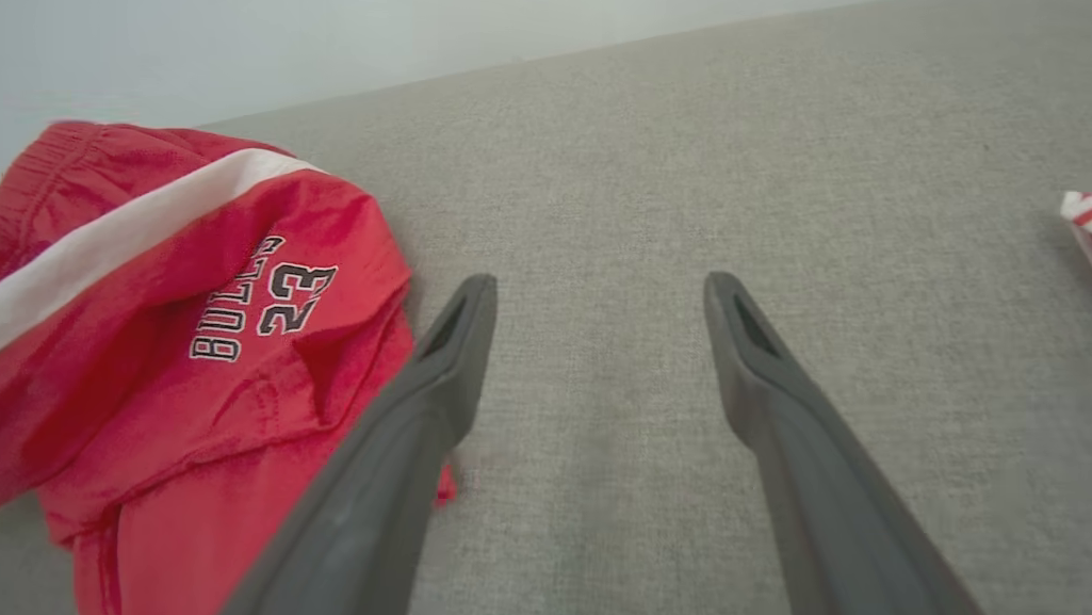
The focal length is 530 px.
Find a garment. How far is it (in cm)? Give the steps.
Location: (174, 339)
Endpoints: (49, 525), (276, 150)
Apparent span = sqrt((276 - 49)^2 + (525 - 150)^2) = 438 px
Physical span: about 15.9 cm
Depth = focal length * physical span / apparent span = 530 * 15.9 / 438 = 19.2 cm
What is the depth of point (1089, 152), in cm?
19.7
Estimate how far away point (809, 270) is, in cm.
18.6
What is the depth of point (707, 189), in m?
0.23
